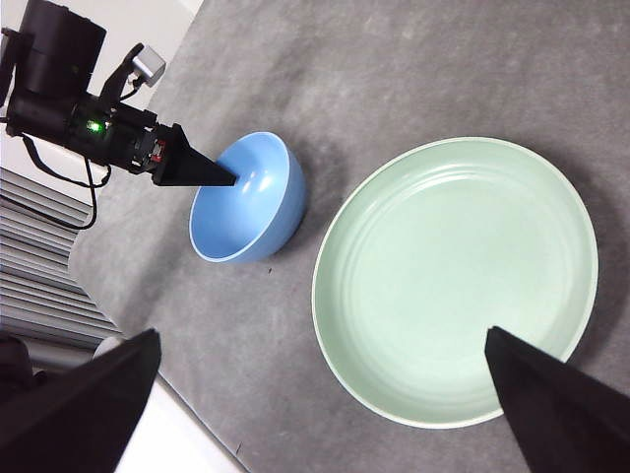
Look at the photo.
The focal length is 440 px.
- Side offset from my fingertips to the green plate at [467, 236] in centimetres? Just the number. Positive means right.
= +10.2
- Measure the gap from the fingertips to the blue bowl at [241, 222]. In centimetres, please. Just the number.
= 36.9
- Along the tool's pointing axis, how far past the tip is the green plate in centimetres? Just the number.
= 19.1
